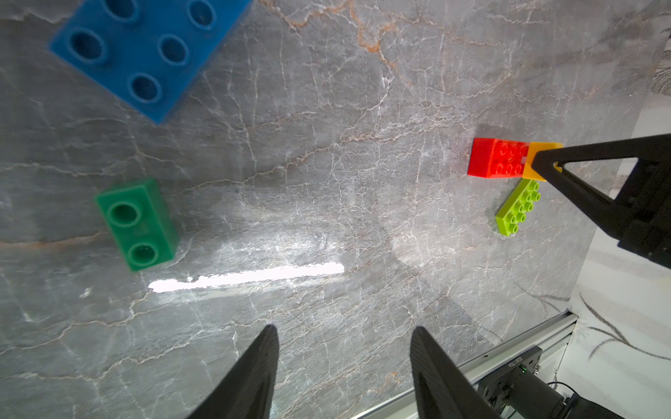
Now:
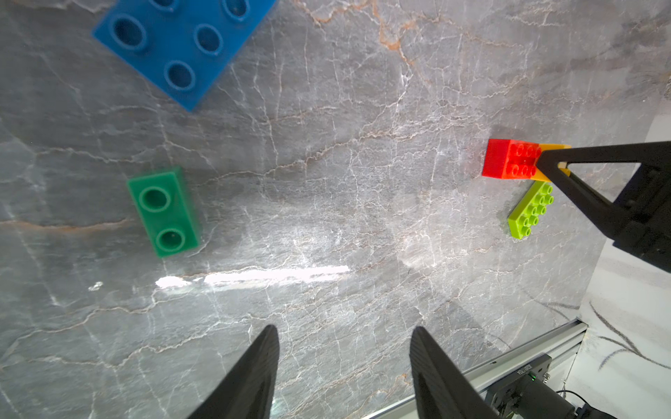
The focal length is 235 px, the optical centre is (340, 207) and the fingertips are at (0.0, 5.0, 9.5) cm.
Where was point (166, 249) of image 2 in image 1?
[139, 263]
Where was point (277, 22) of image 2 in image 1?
[250, 28]
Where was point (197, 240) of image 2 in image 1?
[172, 252]
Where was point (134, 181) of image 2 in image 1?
[102, 196]
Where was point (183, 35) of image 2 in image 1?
[146, 46]
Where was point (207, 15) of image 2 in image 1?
[171, 25]
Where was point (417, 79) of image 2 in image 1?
[399, 80]
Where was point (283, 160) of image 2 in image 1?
[262, 167]
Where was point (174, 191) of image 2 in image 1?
[146, 205]
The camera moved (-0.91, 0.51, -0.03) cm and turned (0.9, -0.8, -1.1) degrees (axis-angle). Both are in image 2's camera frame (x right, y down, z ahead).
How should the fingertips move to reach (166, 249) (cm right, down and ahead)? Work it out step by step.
Same point in image 1: (139, 263)
Lens distortion: small
With the camera's turn undone = (139, 263) rotated by (-0.9, 0.8, 1.1) degrees = (143, 262)
Parallax in x = 143 - 166 = -23 px
Pixels from centre = 143 - 340 = -197 px
Depth = (focal length * move right - pixels from centre * move ahead) / parallax = (235 * (-0.91) - (-197) * (-0.03)) / (-23) = (-213.85 - 5.91) / (-23) = -219.76 / (-23) = 9.6 cm
Right of the camera = (x - centre x) * depth / focal length = (166 - 340) * 9.6 / 235 = -7.1 cm
Down from the camera = (y - centre y) * depth / focal length = (249 - 207) * 9.6 / 235 = 1.7 cm
Offset = (right, down, depth) - fingertips = (-7.1, 1.7, 9.6) - (0.0, 5.0, 9.5) = (-7.1, -3.3, 0.1) cm
Between the fingers? no
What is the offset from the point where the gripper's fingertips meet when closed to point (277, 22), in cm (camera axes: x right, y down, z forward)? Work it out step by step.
Same point in image 1: (250, 28)
Lens distortion: small
With the camera's turn undone = (250, 28) rotated by (-0.9, 0.8, 1.1) degrees = (258, 33)
Parallax in x = 258 - 277 = -19 px
Pixels from centre = 258 - 340 = -82 px
Depth = (focal length * move right - pixels from centre * move ahead) / parallax = (235 * (-0.91) - (-82) * (-0.03)) / (-19) = (-213.85 - 2.46) / (-19) = -216.31 / (-19) = 11.4 cm
Right of the camera ≈ -3.1 cm
Down from the camera ≈ -8.5 cm
Offset = (right, down, depth) - fingertips = (-3.1, -8.5, 11.4) - (0.0, 5.0, 9.5) = (-3.1, -13.5, 1.9) cm
Between the fingers? no
